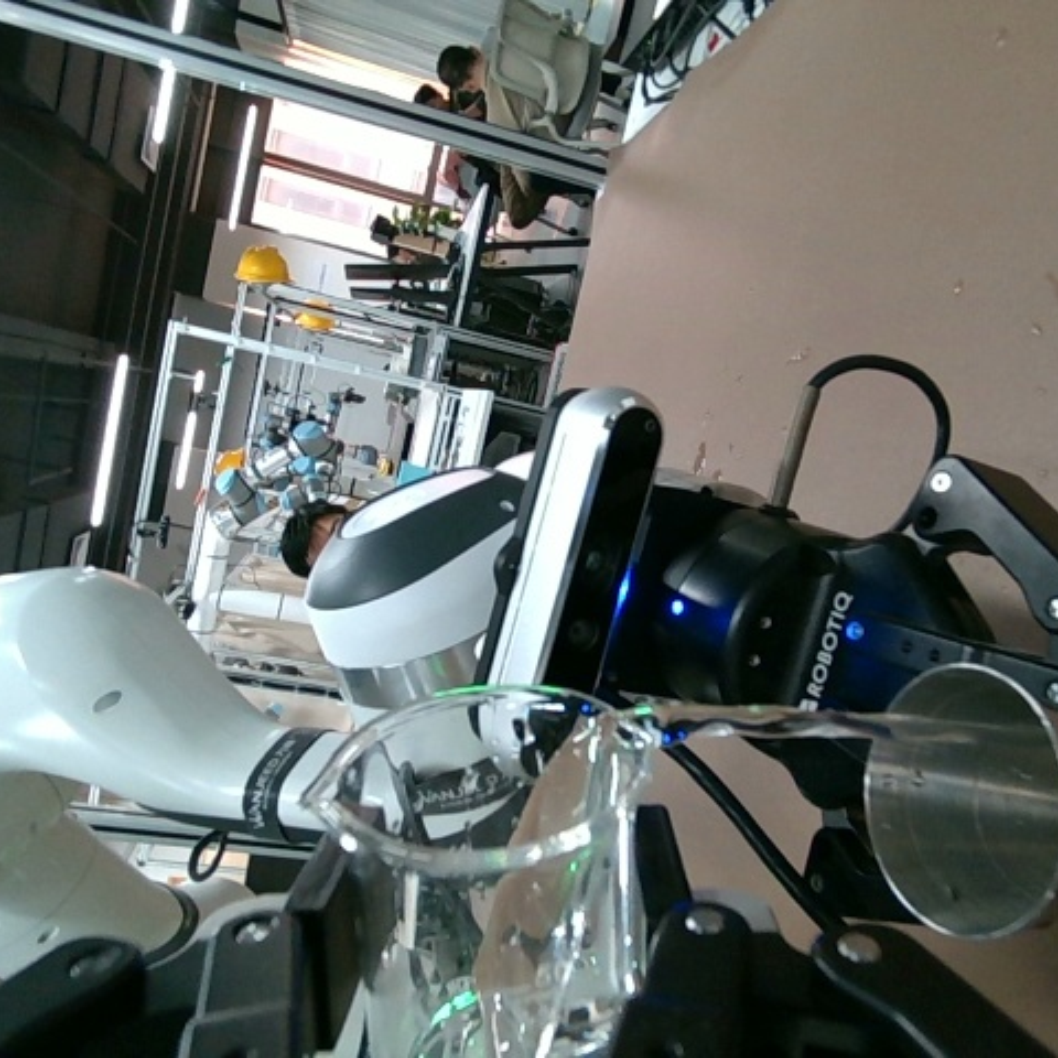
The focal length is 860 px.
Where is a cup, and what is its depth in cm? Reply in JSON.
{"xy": [474, 805], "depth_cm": 15.8}
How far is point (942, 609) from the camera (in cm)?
21.2
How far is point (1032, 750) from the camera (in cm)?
15.6
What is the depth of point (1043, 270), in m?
0.396
